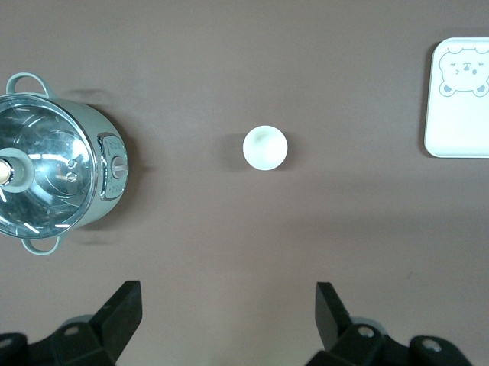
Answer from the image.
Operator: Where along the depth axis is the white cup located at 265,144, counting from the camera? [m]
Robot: 0.515
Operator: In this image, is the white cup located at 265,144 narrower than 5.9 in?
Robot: yes
